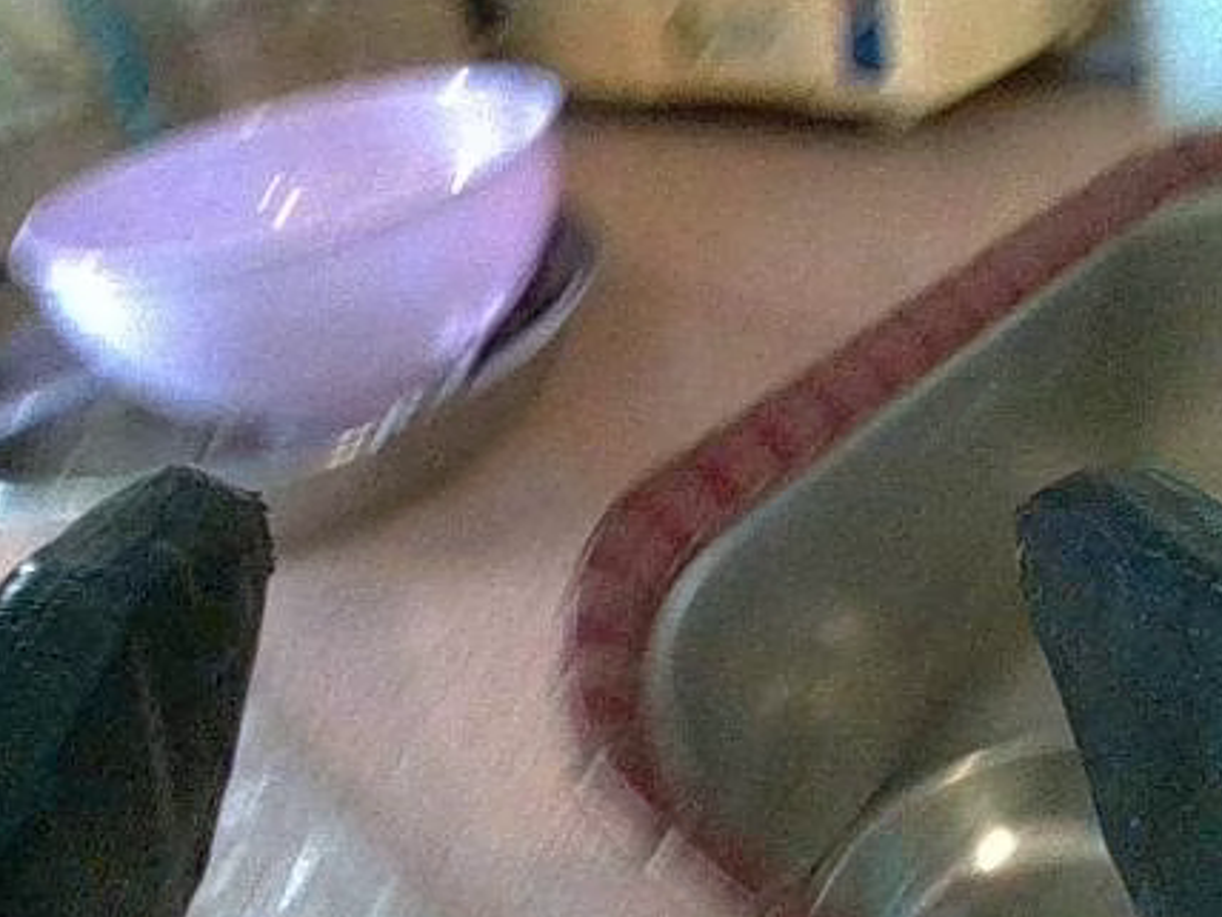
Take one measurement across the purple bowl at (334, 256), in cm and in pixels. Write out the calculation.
Real span ≈ 12.8 cm
Opposite edges: (70, 345), (557, 182)
Span in the image = sqrt((557 - 70)^2 + (345 - 182)^2) = 514 px
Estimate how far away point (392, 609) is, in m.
0.241
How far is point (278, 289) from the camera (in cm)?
25.1
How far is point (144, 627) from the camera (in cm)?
7.2
